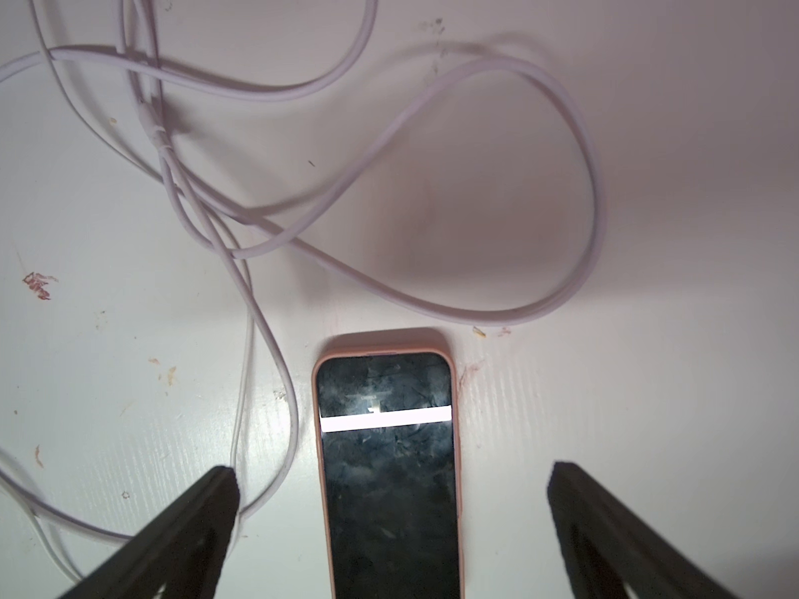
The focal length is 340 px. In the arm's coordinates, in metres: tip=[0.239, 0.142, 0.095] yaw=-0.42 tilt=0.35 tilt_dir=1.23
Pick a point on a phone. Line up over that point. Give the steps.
Phone: pixel (386, 423)
Where the gripper would land: (395, 382)
Offset right in the picture ≈ -0.004 m
Offset up in the picture ≈ -0.020 m
Picture right, in the arm's axes = (cos(yaw), sin(yaw)) = (cos(-0.42), sin(-0.42)) = (0.913, -0.408)
Picture up, in the arm's axes = (-sin(yaw), cos(yaw)) = (0.408, 0.913)
Move = offset right * picture right + offset up * picture up = -0.004 * (0.913, -0.408) + (-0.020) * (0.408, 0.913) = (-0.012, -0.017) m
New position = tip + move = (0.239, 0.142) + (-0.012, -0.017) = (0.227, 0.125) m
Distance to move = sqrt((-0.012)^2 + (-0.017)^2) = 0.021 m
Lined up before the move (within 0.02 m)? 0.021 >= 0.02, so no
